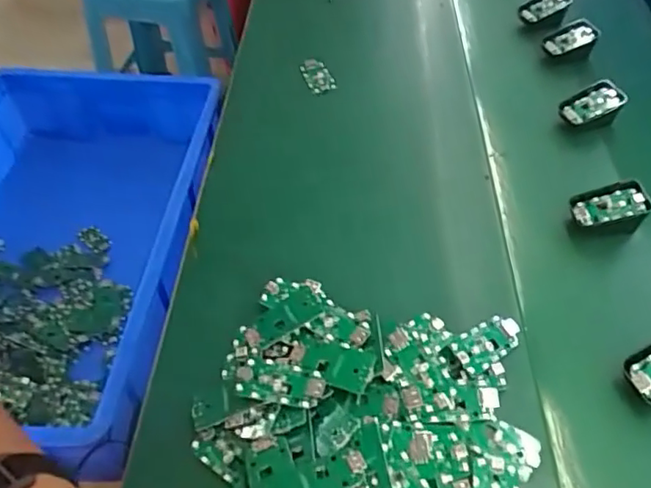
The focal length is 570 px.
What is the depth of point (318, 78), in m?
0.703
